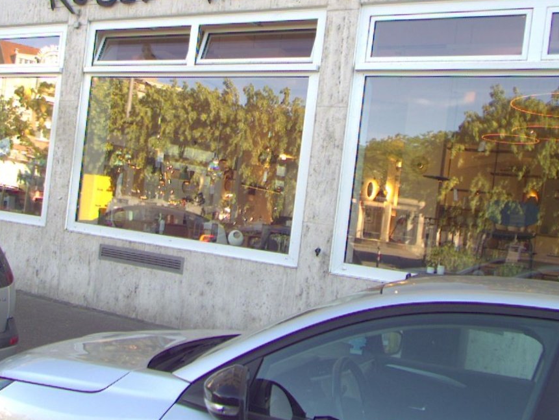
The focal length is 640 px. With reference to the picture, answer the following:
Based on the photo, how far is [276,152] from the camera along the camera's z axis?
13.2 meters

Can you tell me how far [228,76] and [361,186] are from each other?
192 cm

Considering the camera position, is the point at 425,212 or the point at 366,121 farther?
the point at 425,212

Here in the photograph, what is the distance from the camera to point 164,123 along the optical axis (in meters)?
20.2

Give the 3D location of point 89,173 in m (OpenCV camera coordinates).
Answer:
(-2.52, -0.47, 8.27)

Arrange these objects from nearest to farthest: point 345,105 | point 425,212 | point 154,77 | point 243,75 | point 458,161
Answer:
point 345,105, point 243,75, point 154,77, point 425,212, point 458,161

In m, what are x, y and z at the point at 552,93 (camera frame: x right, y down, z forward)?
(2.67, -1.10, 6.64)

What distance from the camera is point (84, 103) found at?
26.4 ft

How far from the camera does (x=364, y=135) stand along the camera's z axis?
22.4 feet

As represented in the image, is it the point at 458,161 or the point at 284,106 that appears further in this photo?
the point at 458,161

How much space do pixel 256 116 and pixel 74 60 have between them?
4744 millimetres

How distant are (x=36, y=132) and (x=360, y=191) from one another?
11.2 meters

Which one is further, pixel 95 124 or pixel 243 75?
pixel 95 124

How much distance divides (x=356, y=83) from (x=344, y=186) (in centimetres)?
100

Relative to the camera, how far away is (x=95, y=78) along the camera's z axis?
8.00 m

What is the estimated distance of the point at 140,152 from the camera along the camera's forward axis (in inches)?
775

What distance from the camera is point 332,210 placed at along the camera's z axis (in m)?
6.51

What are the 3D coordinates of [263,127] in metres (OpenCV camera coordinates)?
(-0.34, -1.54, 12.53)

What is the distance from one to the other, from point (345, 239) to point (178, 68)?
2.76 m

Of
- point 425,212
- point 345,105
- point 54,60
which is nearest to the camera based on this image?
point 345,105

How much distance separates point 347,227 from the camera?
6499mm

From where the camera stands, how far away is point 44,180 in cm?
863

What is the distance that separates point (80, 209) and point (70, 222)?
204 millimetres
